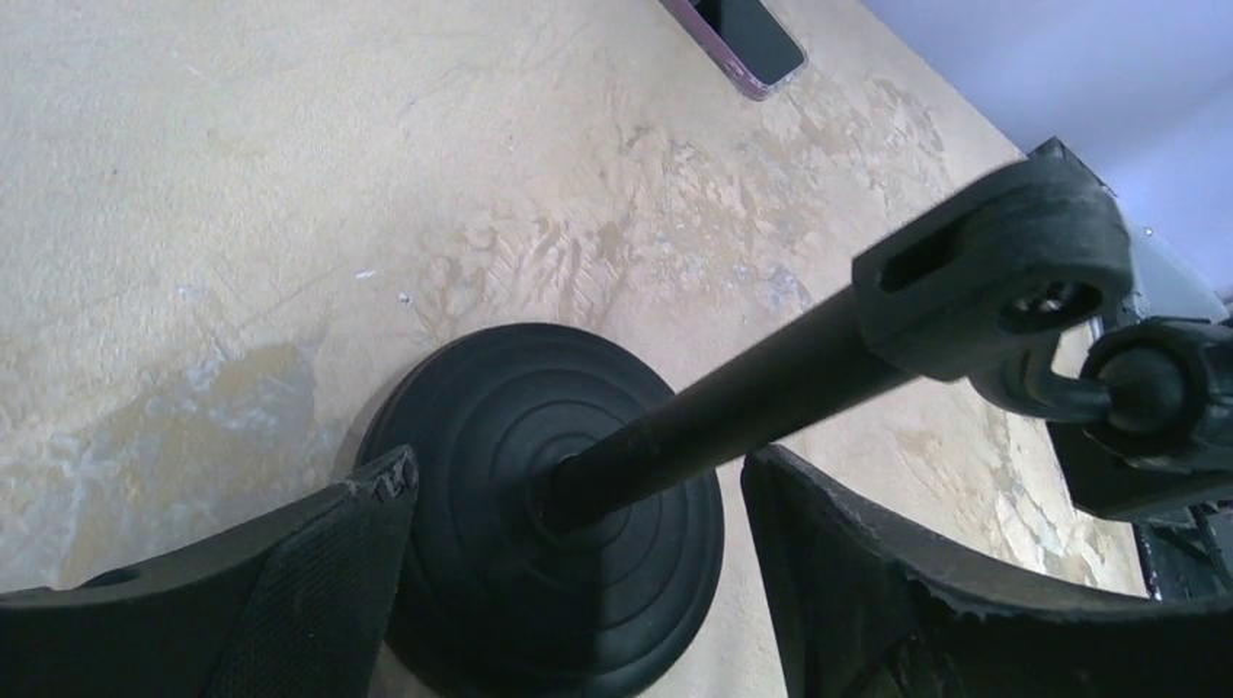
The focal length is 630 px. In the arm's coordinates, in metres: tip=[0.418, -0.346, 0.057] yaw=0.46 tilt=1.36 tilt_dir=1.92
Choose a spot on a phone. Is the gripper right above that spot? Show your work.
Phone: pixel (764, 73)
Going straight down, the gripper lands at: (593, 460)
Gap right in the image ≈ 0.114 m
Gap up in the image ≈ 0.253 m
Image right, in the arm's axes = (cos(yaw), sin(yaw)) = (cos(0.46), sin(0.46)) = (0.896, 0.444)
Image up, in the arm's axes = (-sin(yaw), cos(yaw)) = (-0.444, 0.896)
Move = gap right · image right + gap up · image up = 0.114 · (0.896, 0.444) + 0.253 · (-0.444, 0.896) = (-0.010, 0.277) m
Goal = tip + move = (0.418, -0.346) + (-0.010, 0.277) = (0.408, -0.069) m
Distance to move = √((-0.010)² + 0.277²) = 0.277 m
Lined up (within 0.02 m)? 0.277 ≥ 0.02, so no
